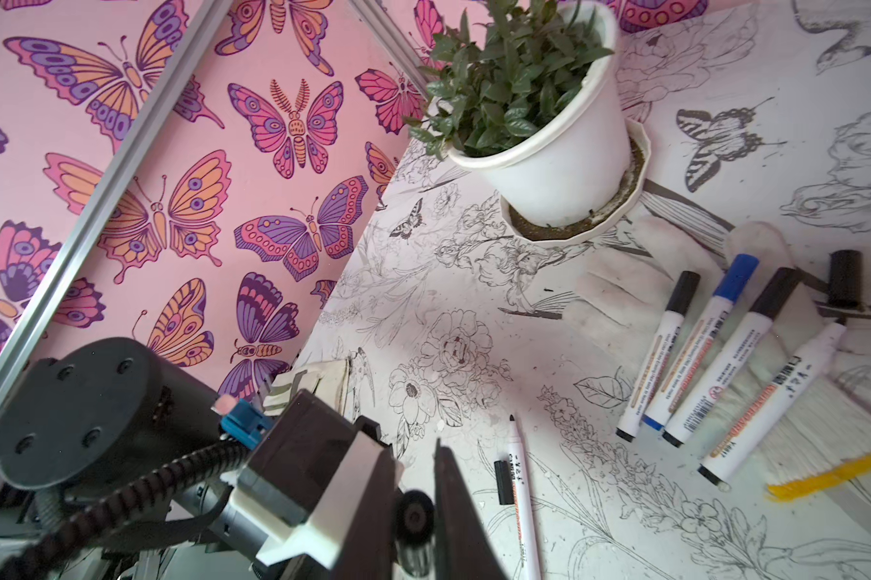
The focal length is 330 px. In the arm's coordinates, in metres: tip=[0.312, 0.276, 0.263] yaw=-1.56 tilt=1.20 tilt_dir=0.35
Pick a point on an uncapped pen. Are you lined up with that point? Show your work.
Uncapped pen: pixel (772, 407)
Going straight down, the gripper lands at: (632, 508)
Offset right in the picture ~ 0.101 m
Offset up in the picture ~ 0.048 m
Picture right, in the arm's axes = (cos(yaw), sin(yaw)) = (cos(-1.56), sin(-1.56)) = (0.011, -1.000)
Picture up, in the arm's axes = (-sin(yaw), cos(yaw)) = (1.000, 0.011)
Move = offset right * picture right + offset up * picture up = 0.101 * (0.011, -1.000) + 0.048 * (1.000, 0.011) = (0.049, -0.100) m
Target = tip + move = (0.312, 0.276) + (0.049, -0.100) = (0.361, 0.176) m
Length of the move = sqrt(0.049**2 + (-0.100)**2) = 0.111 m
Lined up (within 0.02 m)? 0.111 >= 0.02, so no
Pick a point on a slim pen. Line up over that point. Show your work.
Slim pen: pixel (521, 493)
Going straight down, the gripper lands at: (632, 508)
Offset right in the picture ~ -0.083 m
Offset up in the picture ~ 0.013 m
Picture right, in the arm's axes = (cos(yaw), sin(yaw)) = (cos(-1.56), sin(-1.56)) = (0.011, -1.000)
Picture up, in the arm's axes = (-sin(yaw), cos(yaw)) = (1.000, 0.011)
Move = offset right * picture right + offset up * picture up = -0.083 * (0.011, -1.000) + 0.013 * (1.000, 0.011) = (0.012, 0.083) m
Target = tip + move = (0.312, 0.276) + (0.012, 0.083) = (0.324, 0.359) m
Length of the move = sqrt(0.012**2 + 0.083**2) = 0.084 m
Lined up before the move (within 0.02 m)? 0.084 >= 0.02, so no
